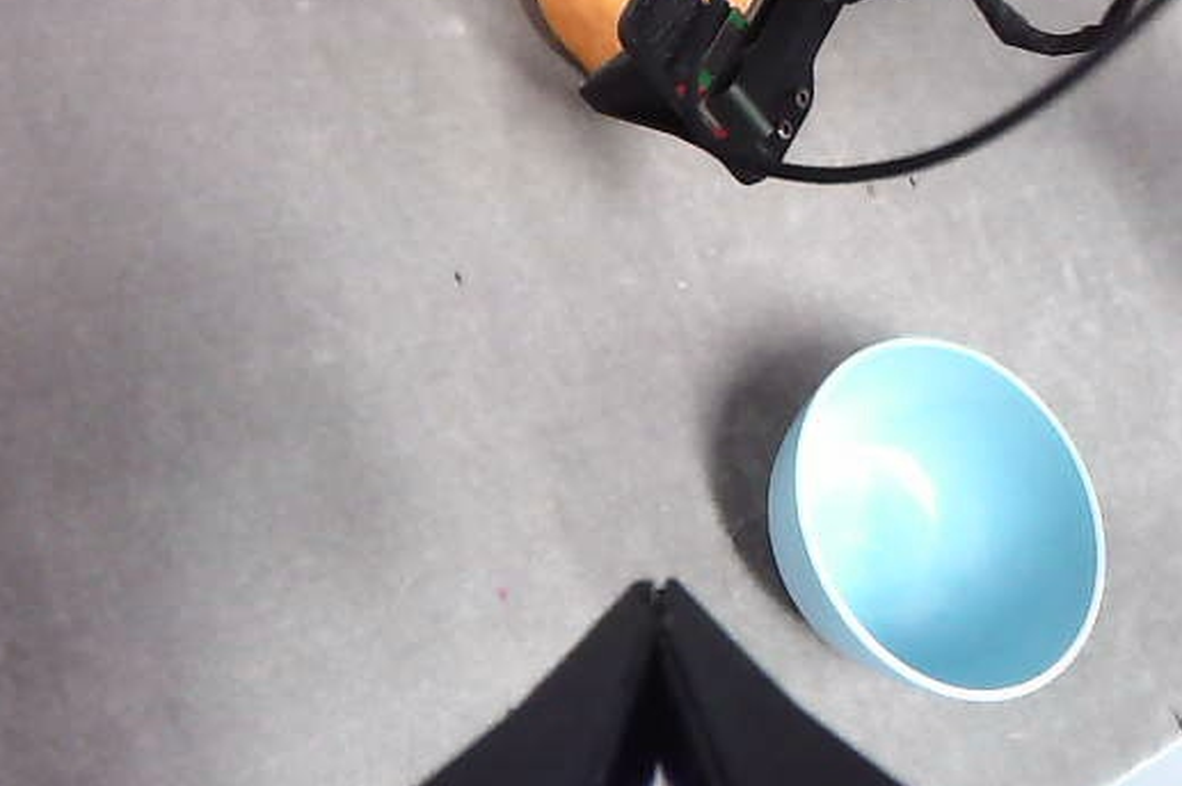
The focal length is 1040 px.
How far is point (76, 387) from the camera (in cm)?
30.4
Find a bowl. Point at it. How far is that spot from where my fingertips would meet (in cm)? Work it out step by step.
Where the fingertips would meet: at (663, 655), depth ≈ 12.3 cm
Bowl: at (936, 508), depth ≈ 39.4 cm
Ahead = object depth − fingertip depth = 39.4 − 12.3 = 27.1 cm
Right of the fingertips ≈ 10.6 cm
Down from the fingertips ≈ 0.9 cm
Distance = √(ahead² + right² + down²) = √(27.1² + 10.6² + 0.9²) = 29.1 cm
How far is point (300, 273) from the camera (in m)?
0.342
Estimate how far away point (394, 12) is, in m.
0.390
